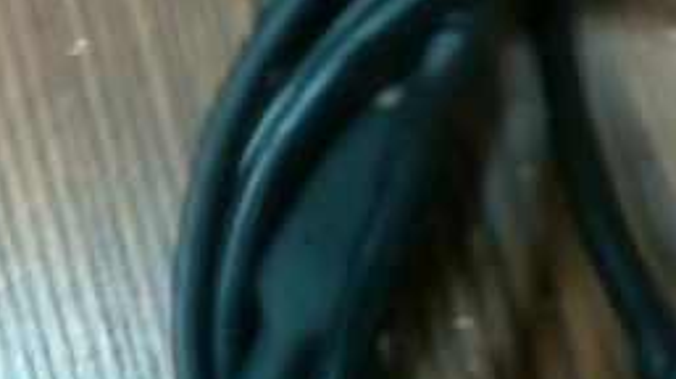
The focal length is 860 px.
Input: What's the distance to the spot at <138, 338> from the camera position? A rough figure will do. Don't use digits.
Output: one hundred eleven millimetres
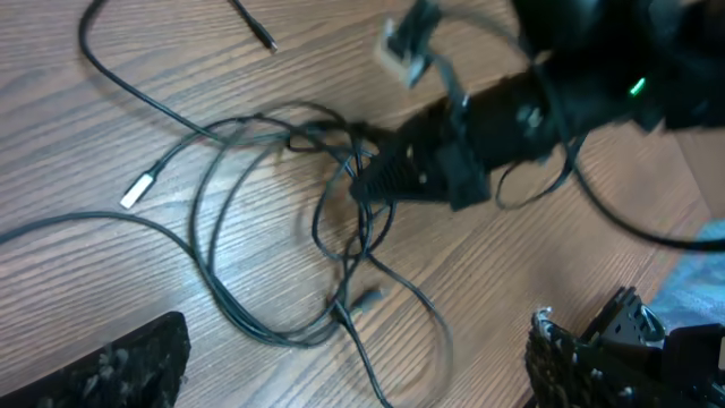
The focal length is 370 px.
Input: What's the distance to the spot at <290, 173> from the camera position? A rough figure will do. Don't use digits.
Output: three hundred forty-six millimetres
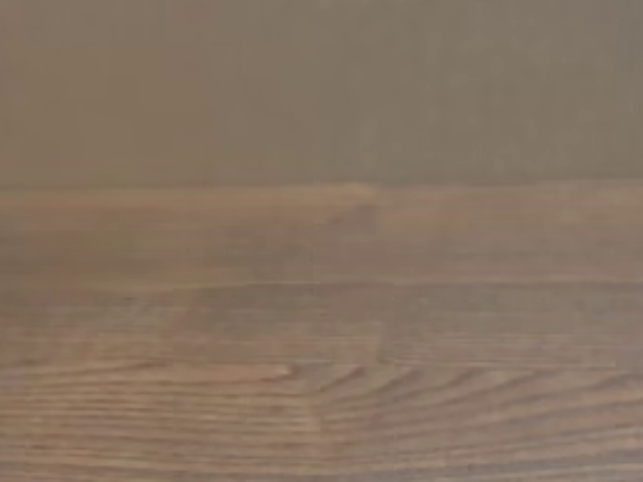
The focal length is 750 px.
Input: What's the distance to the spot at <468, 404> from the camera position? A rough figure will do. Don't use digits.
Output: three hundred sixty-nine millimetres
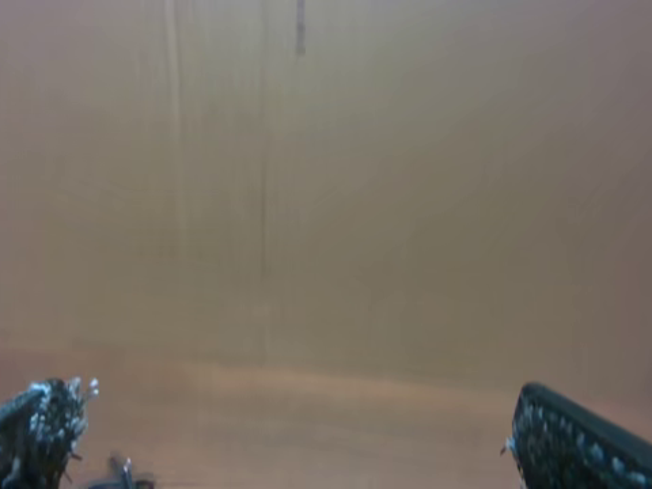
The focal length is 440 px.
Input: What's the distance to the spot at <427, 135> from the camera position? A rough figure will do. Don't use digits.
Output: six hundred twenty-five millimetres
